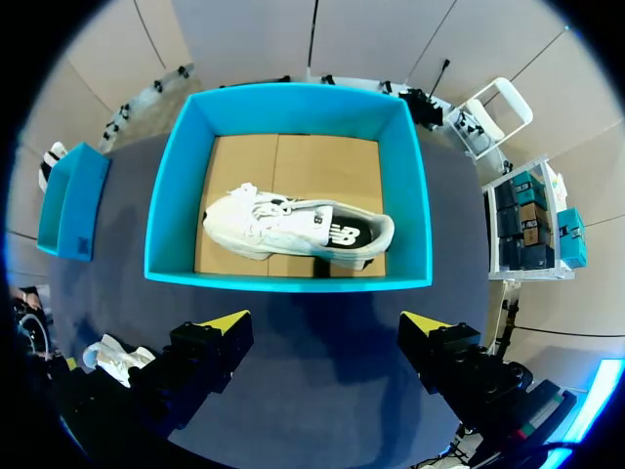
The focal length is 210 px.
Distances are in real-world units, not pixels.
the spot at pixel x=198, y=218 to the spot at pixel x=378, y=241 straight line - 12.6 inches
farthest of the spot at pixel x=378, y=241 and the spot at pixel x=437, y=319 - The spot at pixel x=437, y=319
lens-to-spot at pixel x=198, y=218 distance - 13.2 inches
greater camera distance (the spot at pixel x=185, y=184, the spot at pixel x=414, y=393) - The spot at pixel x=414, y=393
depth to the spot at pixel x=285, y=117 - 12.9 inches
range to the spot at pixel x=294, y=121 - 13.4 inches
